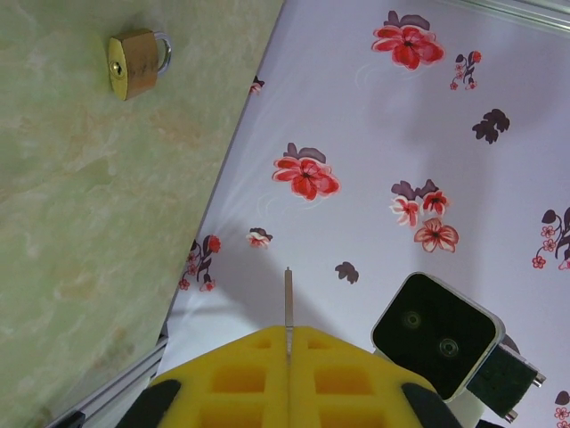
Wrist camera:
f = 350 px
**Question:** Who's farther from the camera here, the brass padlock at 134,62 or pixel 264,37?
**Answer:** Pixel 264,37

**Question:** How far is pixel 91,60 from where the picture was taken?
**Answer:** About 25.3 centimetres

**Question:** Is pixel 39,134 in front of pixel 449,306, as seen from the camera?
**Answer:** No

**Question:** Out of pixel 279,269 and pixel 186,80, which is closer in?
**Answer:** Pixel 186,80

**Question:** What's the depth to pixel 269,45?
**Answer:** About 61.7 centimetres

